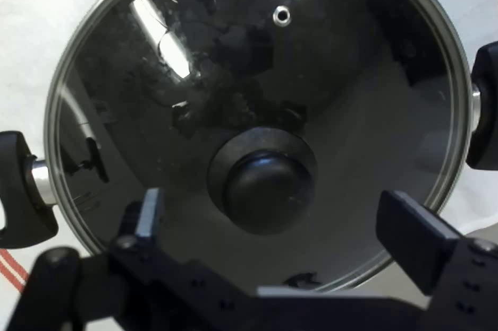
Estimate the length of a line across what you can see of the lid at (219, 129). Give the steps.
Actual span ≈ 24.3 cm
Edge pixels: (47, 129), (468, 129)
Span in pixels = 468 - 47 = 421 px
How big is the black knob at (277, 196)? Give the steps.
Actual span ≈ 4.4 cm
Edge pixels: (226, 179), (307, 207)
Span in pixels = √((307 - 226)² + (207 - 179)²) = 86 px
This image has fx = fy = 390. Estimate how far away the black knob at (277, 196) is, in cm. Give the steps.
Depth = focal length · actual span / span in pixels = 390 · 4.4 / 86 = 20.0 cm
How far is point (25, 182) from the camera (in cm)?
25.3
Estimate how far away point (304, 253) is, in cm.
24.5
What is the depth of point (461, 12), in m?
0.303
